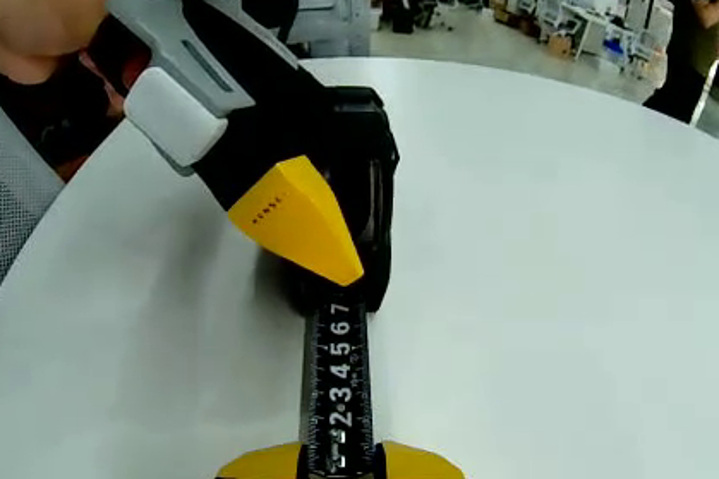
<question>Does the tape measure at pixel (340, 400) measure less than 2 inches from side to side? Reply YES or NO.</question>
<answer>YES</answer>
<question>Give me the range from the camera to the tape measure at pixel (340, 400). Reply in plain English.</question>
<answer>The z-distance from the camera to the tape measure at pixel (340, 400) is 4.7 inches.</answer>
